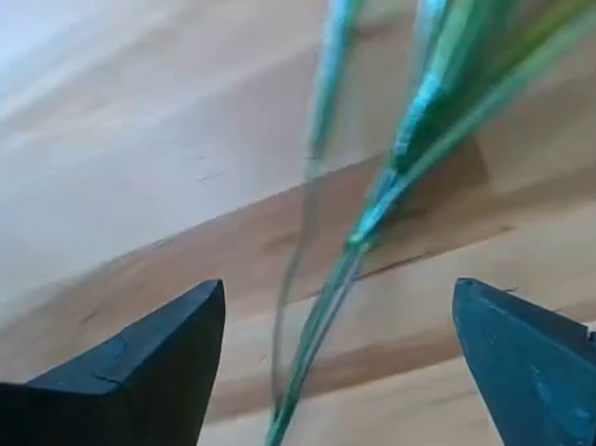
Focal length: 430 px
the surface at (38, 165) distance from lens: 185mm
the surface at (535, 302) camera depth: 162mm
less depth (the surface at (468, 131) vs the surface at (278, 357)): The surface at (468, 131)
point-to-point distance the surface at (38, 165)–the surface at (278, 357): 133mm
